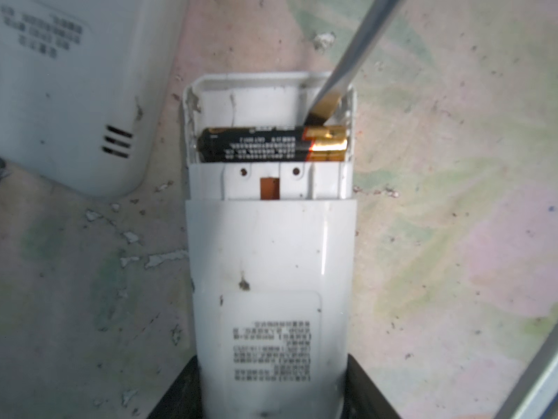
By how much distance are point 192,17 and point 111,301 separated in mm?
101

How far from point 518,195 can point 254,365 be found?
107 millimetres

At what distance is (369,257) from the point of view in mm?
89

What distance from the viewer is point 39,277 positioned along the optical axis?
0.089 metres

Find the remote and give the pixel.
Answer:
(271, 254)

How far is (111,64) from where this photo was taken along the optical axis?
6.6 centimetres

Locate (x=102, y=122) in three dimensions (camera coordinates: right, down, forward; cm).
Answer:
(-5.1, -2.3, 6.8)

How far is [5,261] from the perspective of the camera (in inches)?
3.49

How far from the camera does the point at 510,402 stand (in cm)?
9.6

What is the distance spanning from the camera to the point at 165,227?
87 millimetres

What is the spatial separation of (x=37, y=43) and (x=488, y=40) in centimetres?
13.2

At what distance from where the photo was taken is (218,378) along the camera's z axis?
0.075m

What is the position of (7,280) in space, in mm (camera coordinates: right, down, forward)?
(-111, 27, 90)

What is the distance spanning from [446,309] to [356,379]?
0.150 feet

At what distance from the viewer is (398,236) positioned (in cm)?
8.8

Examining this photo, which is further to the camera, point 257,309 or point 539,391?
point 539,391

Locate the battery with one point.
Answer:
(272, 144)
